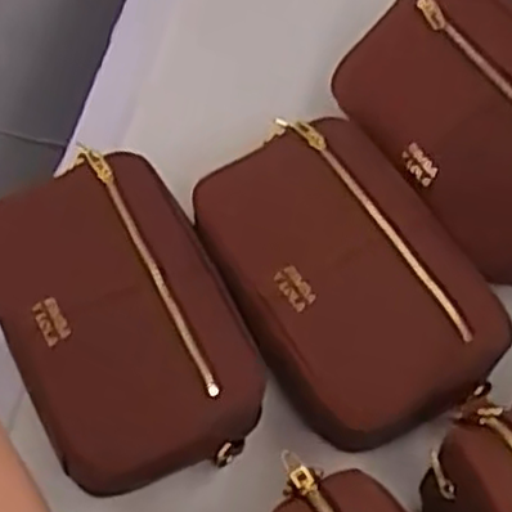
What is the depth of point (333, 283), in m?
0.533
